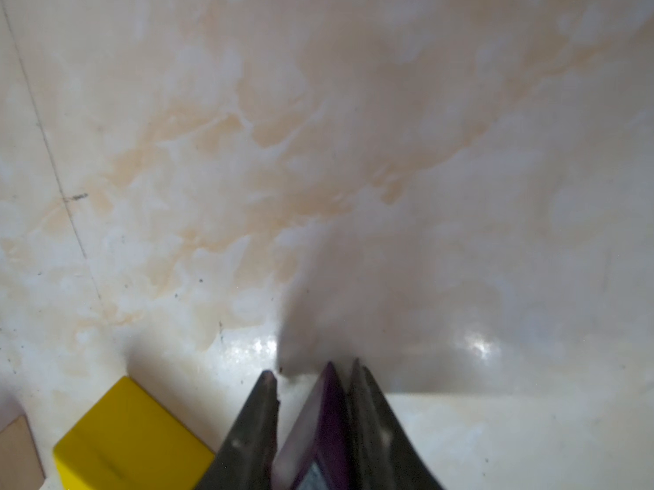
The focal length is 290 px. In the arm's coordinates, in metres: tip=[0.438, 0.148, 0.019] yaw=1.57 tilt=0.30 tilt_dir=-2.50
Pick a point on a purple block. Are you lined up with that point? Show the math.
Purple block: pixel (318, 429)
Going straight down, the gripper lands at: (316, 387)
Gap right in the picture ≈ 0.003 m
Gap up in the picture ≈ 0.002 m
Picture right, in the arm's axes = (cos(yaw), sin(yaw)) = (cos(1.57), sin(1.57)) = (0.001, 1.000)
Picture up, in the arm's axes = (-sin(yaw), cos(yaw)) = (-1.000, 0.001)
Move = gap right × picture right + gap up × picture up = 0.003 × (0.001, 1.000) + 0.002 × (-1.000, 0.001) = (-0.002, 0.003) m
Goal = tip + move = (0.438, 0.148) + (-0.002, 0.003) = (0.436, 0.151) m
Length of the move = √((-0.002)² + 0.003²) = 0.004 m
Lined up (within 0.02 m)? 0.004 < 0.02, so yes
